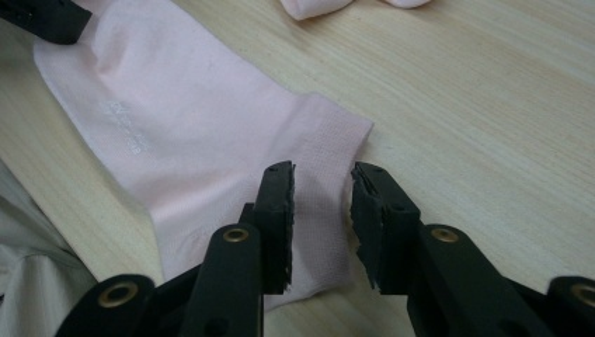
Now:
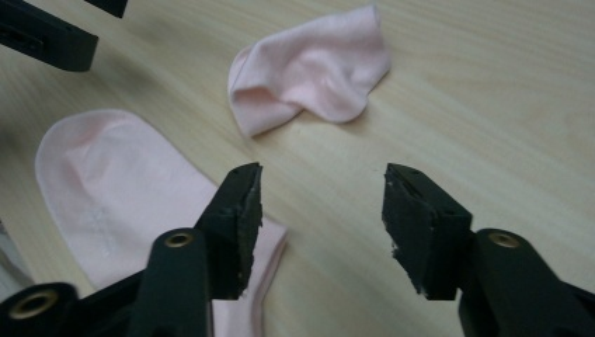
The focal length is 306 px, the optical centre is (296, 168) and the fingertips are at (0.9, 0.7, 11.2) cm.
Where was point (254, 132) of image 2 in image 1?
[309, 13]
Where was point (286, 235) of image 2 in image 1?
[370, 131]
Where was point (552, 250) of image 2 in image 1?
out of view
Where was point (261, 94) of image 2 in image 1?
out of view
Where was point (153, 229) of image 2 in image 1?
[191, 126]
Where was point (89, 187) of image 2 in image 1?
[103, 76]
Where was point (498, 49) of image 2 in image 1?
out of view
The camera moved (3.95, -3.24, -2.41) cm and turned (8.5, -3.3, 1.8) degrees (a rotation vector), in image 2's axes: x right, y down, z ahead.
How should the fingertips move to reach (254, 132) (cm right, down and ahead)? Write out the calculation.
In image 1: (309, 13)
Lens distortion: small
With the camera's turn undone = (309, 13) rotated by (-8.5, 3.3, -1.8) degrees = (322, 65)
Disparity in x = 322 - 254 = 68 px
Pixels from centre = 322 - 296 = 26 px
Depth = (focal length · move right - pixels from centre · move ahead) / disparity = (306 · 3.95 - 26 · (-2.41)) / 68 = (1208.7 - (-62.66)) / 68 = 1271.36 / 68 = 18.7 cm
Right of the camera = (x - centre x) · depth / focal length = (254 - 296) · 18.7 / 306 = -2.6 cm
Down from the camera = (y - centre y) · depth / focal length = (132 - 168) · 18.7 / 306 = -2.2 cm
From the fingertips = (right, down, depth) - fingertips = (-2.6, -2.2, 18.7) - (0.9, 0.7, 11.2) = (-3.5, -2.9, 7.5) cm
Would the fingertips close on that exact spot? no
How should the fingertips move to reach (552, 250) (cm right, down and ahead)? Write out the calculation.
In image 1: out of view, so can't triangulate
Depth by eye ≈ 13.7 cm
Right of the camera = (x - centre x) · depth / focal length = (552 - 296) · 13.7 / 306 = 11.5 cm
Down from the camera = (y - centre y) · depth / focal length = (250 - 168) · 13.7 / 306 = 3.7 cm
From the fingertips = (right, down, depth) - fingertips = (11.5, 3.7, 13.7) - (0.9, 0.7, 11.2) = (10.6, 3.0, 2.5) cm
Would the fingertips close on that exact spot? no
